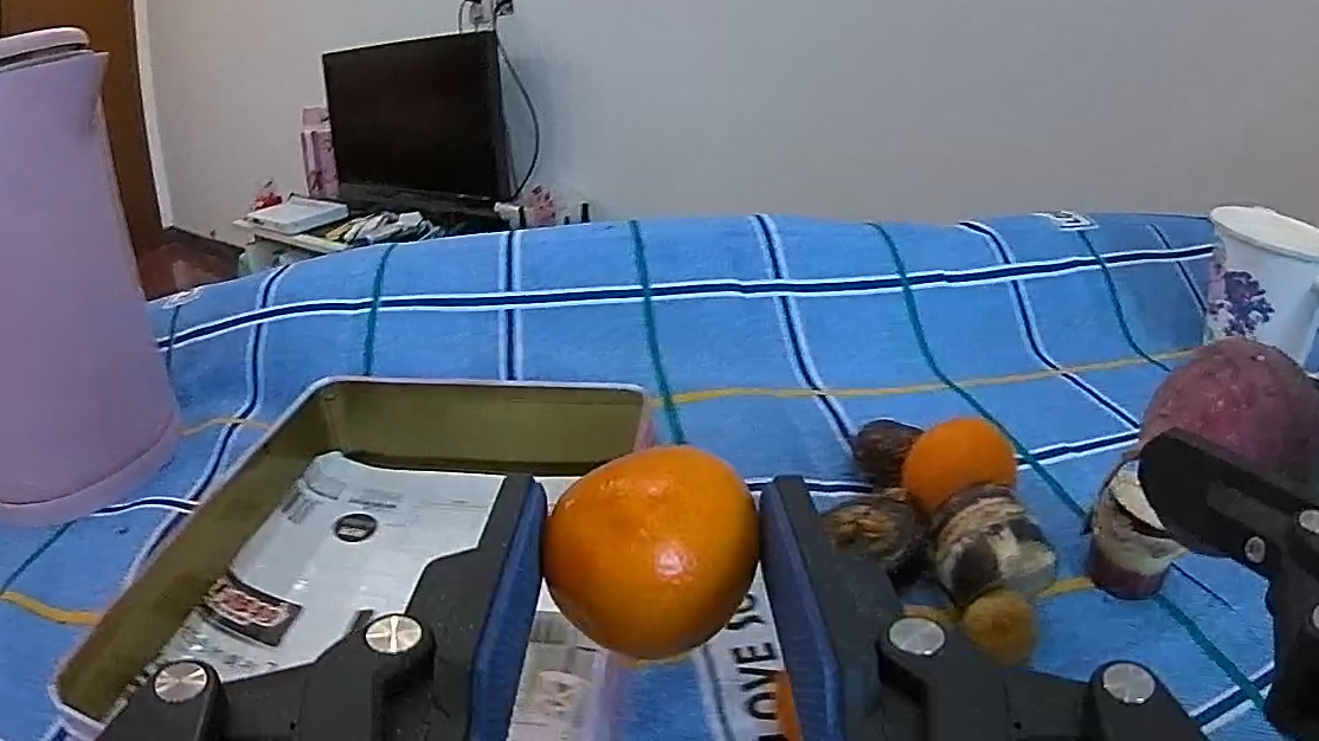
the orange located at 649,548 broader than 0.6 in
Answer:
yes
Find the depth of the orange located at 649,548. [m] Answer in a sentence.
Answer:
From the lens, the orange located at 649,548 is about 0.102 m away.
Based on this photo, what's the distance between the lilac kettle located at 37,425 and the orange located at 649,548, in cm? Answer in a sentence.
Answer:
From the lilac kettle located at 37,425 to the orange located at 649,548 it is 32.5 cm.
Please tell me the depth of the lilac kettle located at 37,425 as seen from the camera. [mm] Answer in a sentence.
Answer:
The z-distance from the camera to the lilac kettle located at 37,425 is 251 mm.
